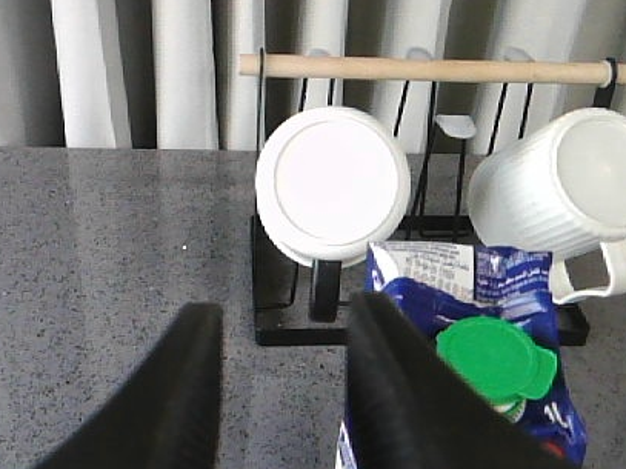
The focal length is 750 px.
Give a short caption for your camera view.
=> Gripper near a dish rack and a capped pouch
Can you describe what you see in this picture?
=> White cups sit in a black rack with a wooden bar on a dark speckled surface, with a blue and white package with a green cap in front and blurry dark gripper fingers at the bottom.
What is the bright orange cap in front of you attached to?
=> The cap is green, not orange, and it's on a blue and white package.
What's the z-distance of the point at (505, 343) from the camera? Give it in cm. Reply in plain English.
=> Its depth is about 24.1 centimetres.
